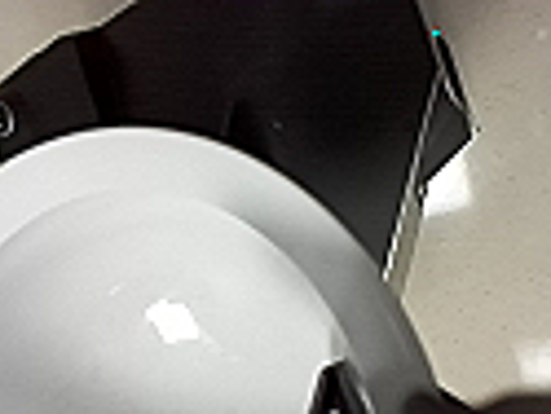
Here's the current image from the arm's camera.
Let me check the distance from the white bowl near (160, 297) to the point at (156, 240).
about 0.022 meters
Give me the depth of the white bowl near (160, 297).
about 0.153 meters
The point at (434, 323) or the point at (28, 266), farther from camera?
the point at (434, 323)
